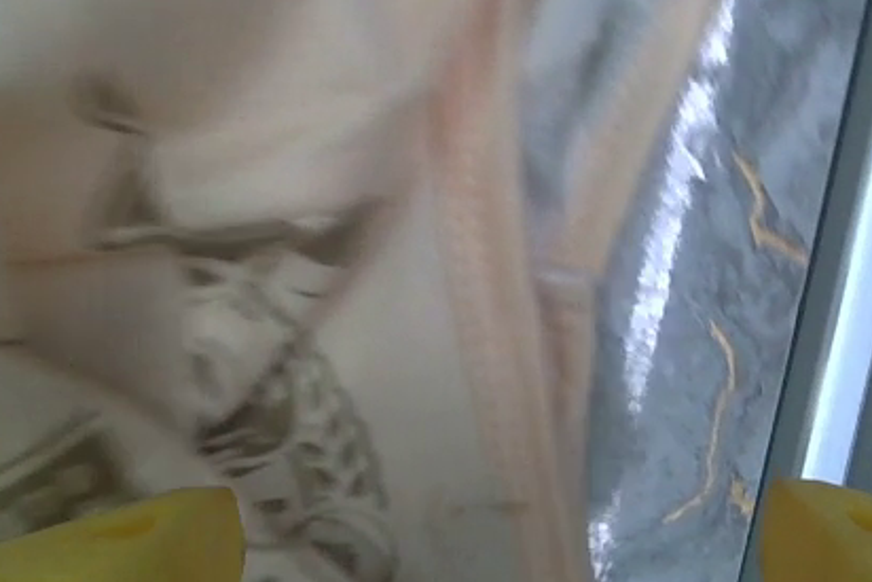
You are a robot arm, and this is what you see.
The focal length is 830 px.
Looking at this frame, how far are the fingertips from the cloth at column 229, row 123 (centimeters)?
6.4 cm.

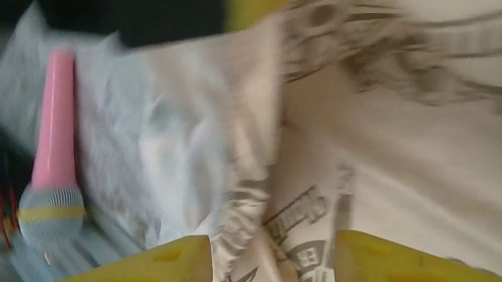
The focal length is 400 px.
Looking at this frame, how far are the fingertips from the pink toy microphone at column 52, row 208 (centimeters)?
29.8 cm.

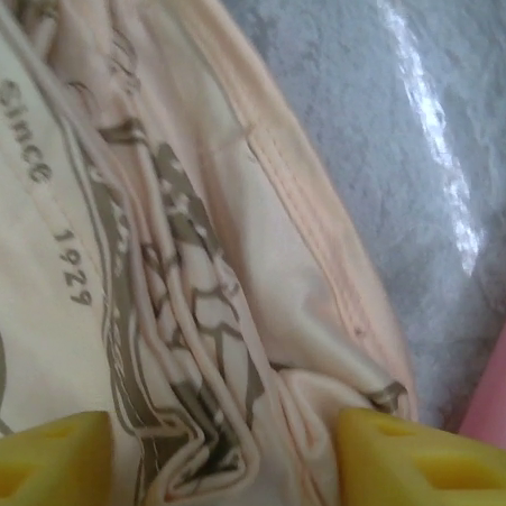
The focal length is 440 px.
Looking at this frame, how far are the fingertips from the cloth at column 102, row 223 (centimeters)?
5.6 cm.

